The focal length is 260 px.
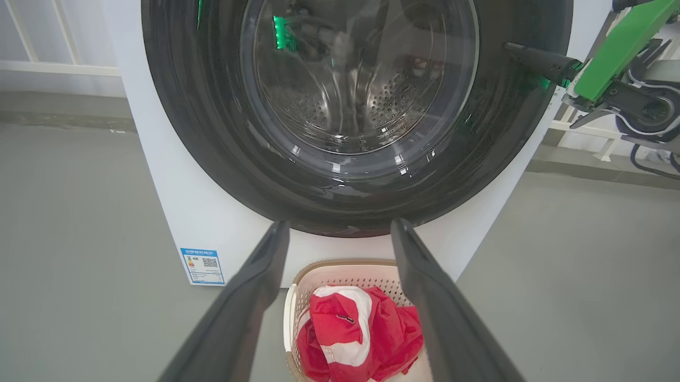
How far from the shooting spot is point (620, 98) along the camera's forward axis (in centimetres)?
21.2

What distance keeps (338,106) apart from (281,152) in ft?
0.370

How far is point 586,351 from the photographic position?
581 mm

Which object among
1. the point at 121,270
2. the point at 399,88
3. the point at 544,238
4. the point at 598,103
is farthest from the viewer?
the point at 544,238

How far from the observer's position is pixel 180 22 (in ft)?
0.880

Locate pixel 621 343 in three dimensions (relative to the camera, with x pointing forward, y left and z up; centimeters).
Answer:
(60.7, -68.8, -34.3)

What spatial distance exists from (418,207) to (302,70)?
0.893 ft

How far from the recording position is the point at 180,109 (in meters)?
0.318

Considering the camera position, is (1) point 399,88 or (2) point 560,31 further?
(1) point 399,88

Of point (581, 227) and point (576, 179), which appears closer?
point (581, 227)

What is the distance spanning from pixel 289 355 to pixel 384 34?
1.507ft

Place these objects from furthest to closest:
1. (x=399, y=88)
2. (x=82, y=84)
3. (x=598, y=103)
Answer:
(x=82, y=84) > (x=399, y=88) > (x=598, y=103)

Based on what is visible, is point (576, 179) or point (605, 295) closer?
point (605, 295)

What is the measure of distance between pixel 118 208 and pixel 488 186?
102.1cm

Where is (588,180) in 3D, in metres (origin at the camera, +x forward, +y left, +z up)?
(1.402, -1.362, 0.144)

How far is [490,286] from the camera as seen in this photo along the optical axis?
0.715 meters

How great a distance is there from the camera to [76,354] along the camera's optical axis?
448 mm

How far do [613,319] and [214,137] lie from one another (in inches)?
40.73

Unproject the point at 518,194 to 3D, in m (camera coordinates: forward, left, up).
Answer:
(1.169, -0.795, 0.049)

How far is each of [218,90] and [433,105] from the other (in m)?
0.299

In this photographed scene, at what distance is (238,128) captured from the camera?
1.162ft

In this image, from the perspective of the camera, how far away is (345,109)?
403mm

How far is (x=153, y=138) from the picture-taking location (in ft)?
1.225
